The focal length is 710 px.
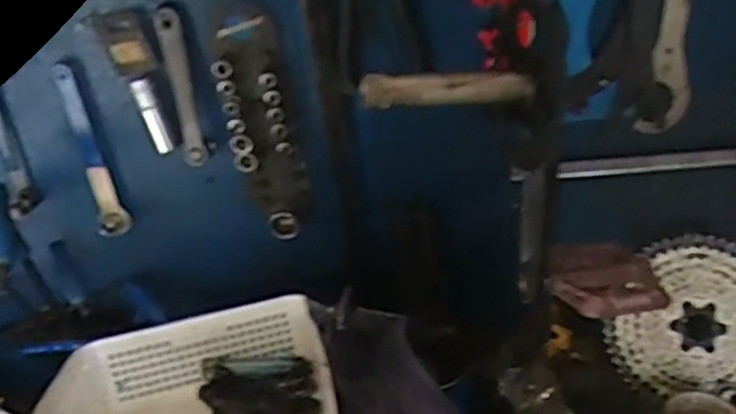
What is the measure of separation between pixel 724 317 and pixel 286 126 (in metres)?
0.53

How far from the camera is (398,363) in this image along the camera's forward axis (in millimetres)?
671

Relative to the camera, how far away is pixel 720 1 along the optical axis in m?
0.65

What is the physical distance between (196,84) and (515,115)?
390 mm

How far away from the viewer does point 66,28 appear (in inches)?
29.00

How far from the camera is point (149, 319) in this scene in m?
0.87

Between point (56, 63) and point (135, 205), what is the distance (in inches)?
6.65

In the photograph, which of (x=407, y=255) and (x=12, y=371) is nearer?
(x=407, y=255)

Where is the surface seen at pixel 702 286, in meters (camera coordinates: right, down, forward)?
(0.381, 0.090, 0.777)

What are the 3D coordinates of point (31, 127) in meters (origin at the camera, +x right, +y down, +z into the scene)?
(-0.358, -0.085, 0.805)

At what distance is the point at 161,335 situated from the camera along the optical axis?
2.653 ft

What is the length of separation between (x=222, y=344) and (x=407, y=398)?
0.25 metres

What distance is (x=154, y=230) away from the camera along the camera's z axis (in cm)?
84.0

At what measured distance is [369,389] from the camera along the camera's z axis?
0.68 m

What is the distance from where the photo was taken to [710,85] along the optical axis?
79.5 centimetres

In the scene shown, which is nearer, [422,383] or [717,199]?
[422,383]

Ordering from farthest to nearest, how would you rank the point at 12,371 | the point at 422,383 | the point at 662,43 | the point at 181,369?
the point at 12,371 > the point at 181,369 > the point at 662,43 > the point at 422,383

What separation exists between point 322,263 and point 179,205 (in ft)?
0.57

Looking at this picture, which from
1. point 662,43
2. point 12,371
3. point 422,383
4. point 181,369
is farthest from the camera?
point 12,371

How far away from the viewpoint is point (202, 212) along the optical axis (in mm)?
830

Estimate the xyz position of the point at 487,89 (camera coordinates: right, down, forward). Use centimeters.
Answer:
(8.4, -8.3, 49.7)

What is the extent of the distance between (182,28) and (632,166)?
51.1cm
